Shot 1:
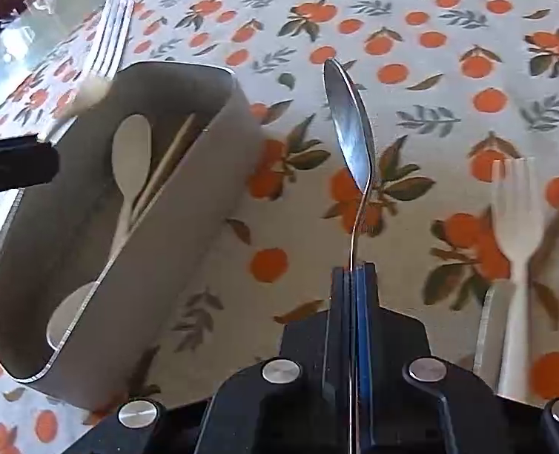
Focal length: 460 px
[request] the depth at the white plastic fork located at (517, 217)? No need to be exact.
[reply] 0.20 m.
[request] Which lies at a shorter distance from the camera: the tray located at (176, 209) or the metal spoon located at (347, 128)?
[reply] The metal spoon.
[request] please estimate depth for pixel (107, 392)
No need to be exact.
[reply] 0.22 m.
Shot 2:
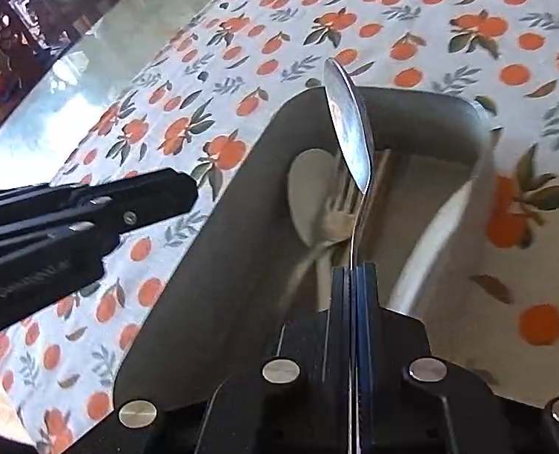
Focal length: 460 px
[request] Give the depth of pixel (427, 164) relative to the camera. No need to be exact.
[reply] 0.25 m.
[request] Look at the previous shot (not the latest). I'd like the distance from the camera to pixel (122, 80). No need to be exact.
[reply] 0.31 m.
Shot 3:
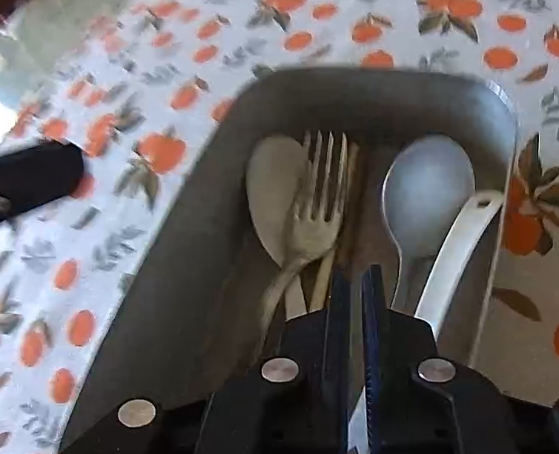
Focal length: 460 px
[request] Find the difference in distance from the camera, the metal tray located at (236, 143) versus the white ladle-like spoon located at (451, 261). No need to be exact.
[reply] 0.06 m.
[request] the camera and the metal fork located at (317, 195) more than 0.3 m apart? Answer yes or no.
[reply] No.
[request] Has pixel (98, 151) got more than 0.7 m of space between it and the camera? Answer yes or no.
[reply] No.
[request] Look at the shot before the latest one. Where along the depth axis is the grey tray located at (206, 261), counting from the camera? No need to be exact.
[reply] 0.24 m.
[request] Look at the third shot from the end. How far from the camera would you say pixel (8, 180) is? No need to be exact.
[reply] 0.18 m.
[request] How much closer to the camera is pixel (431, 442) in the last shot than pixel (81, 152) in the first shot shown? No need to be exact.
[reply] 0.23 m.
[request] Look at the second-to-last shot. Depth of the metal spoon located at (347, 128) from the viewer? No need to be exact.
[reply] 0.15 m.
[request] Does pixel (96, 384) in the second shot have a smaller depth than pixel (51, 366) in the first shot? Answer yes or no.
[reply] No.
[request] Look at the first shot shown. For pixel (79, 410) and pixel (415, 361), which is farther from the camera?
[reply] Pixel (79, 410).
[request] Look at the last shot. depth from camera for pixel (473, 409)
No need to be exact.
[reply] 0.07 m.
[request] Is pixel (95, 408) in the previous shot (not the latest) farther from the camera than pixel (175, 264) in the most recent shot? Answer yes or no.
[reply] Yes.
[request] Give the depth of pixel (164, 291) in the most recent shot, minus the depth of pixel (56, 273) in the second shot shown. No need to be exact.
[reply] 0.05 m.
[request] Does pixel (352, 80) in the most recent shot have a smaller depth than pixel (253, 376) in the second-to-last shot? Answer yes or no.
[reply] No.
